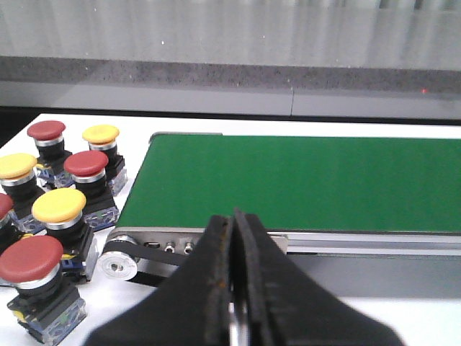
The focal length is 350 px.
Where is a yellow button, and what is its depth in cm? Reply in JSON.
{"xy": [60, 205], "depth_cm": 27.4}
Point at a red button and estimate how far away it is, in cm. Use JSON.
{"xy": [29, 259], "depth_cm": 22.9}
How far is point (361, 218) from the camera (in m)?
0.275
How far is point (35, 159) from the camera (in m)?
0.333
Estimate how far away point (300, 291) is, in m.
0.071
